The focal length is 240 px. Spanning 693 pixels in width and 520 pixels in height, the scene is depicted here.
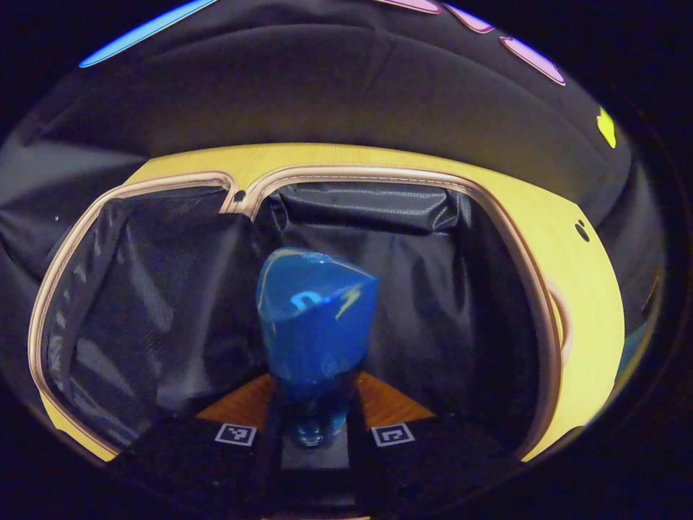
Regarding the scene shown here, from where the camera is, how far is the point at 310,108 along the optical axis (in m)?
0.261

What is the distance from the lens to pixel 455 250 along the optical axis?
22.1cm

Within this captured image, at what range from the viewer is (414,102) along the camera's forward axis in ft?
0.790

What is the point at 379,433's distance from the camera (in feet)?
0.200

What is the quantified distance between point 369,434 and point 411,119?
38.5 centimetres

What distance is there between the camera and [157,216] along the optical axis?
6.37 inches

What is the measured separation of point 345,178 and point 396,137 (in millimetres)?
208

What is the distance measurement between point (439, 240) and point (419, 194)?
0.191 feet

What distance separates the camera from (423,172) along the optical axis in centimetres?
19.8

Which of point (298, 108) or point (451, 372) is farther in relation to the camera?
point (298, 108)

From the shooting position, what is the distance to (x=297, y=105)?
0.828ft

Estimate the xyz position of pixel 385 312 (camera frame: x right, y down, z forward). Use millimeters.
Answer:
(31, 47, 178)

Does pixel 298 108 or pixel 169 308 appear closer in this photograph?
pixel 169 308

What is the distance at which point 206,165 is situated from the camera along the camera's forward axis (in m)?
0.304

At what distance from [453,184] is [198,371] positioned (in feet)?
0.869

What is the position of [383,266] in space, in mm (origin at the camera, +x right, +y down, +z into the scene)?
(33, 6, 204)
